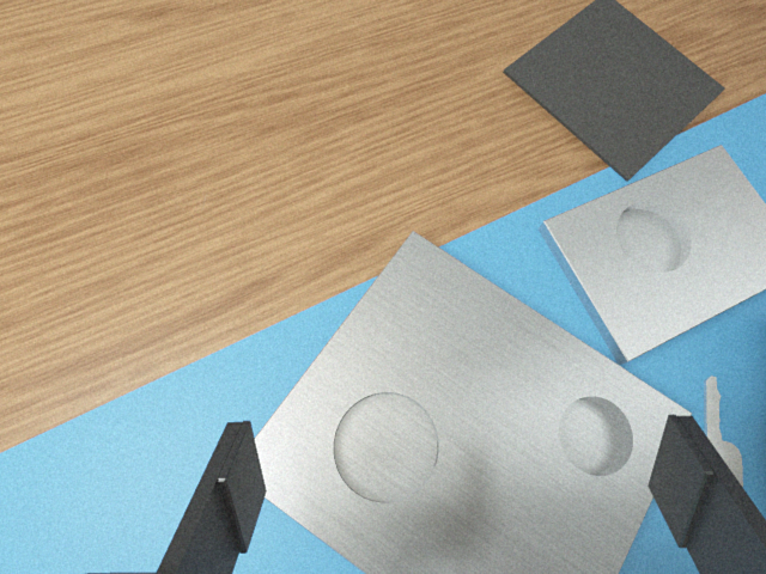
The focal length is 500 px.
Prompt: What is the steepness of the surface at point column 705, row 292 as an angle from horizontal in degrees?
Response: 0

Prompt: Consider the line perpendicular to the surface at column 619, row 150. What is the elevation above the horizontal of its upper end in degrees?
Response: 90

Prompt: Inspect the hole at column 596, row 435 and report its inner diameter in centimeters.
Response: 3.4

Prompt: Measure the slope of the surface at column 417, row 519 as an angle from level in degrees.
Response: 0

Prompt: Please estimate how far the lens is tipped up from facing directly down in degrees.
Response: 18

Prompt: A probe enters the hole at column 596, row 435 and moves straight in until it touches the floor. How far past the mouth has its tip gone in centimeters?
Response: 1.3

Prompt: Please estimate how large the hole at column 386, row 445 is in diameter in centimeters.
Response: 4.5

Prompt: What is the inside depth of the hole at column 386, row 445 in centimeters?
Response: 0.6

